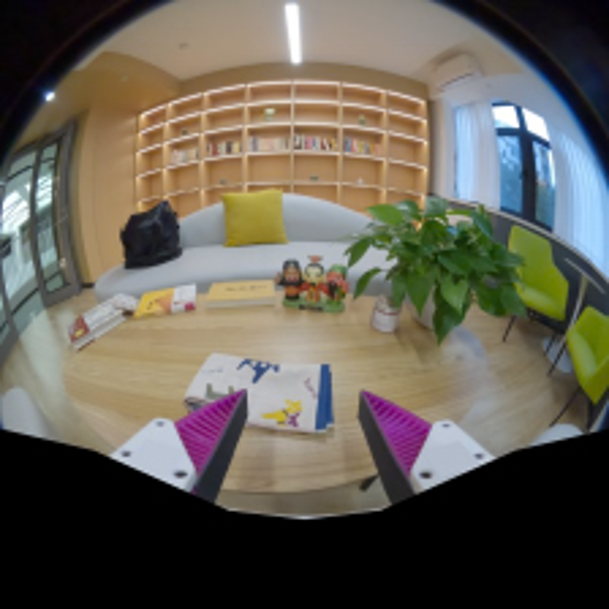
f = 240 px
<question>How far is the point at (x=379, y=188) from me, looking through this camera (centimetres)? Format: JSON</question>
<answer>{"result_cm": 267.6}</answer>
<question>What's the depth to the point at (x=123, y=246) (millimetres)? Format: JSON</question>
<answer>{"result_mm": 1018}</answer>
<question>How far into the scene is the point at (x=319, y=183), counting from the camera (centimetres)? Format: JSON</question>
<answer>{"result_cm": 262.6}</answer>
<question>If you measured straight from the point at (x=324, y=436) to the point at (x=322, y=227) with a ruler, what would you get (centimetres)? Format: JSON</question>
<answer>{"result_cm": 144.8}</answer>
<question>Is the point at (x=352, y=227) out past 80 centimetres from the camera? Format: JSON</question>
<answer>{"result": true}</answer>
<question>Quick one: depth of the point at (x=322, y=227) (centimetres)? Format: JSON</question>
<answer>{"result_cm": 157.1}</answer>
